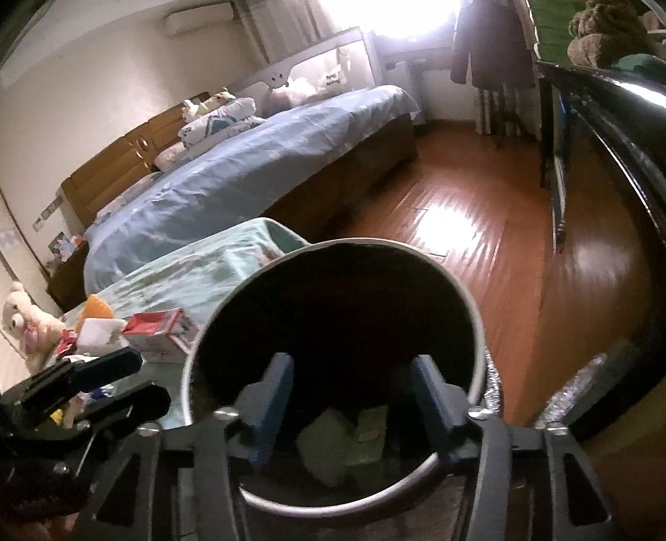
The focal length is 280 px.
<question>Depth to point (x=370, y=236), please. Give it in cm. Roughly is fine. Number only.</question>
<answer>117</answer>
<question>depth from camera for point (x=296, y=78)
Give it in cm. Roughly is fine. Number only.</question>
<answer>185</answer>
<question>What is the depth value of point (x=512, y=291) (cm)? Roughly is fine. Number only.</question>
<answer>73</answer>
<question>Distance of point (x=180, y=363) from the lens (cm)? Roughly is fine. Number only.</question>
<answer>23</answer>
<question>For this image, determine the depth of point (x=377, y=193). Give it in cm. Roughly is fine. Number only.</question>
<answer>145</answer>
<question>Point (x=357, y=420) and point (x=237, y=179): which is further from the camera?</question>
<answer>point (x=237, y=179)</answer>
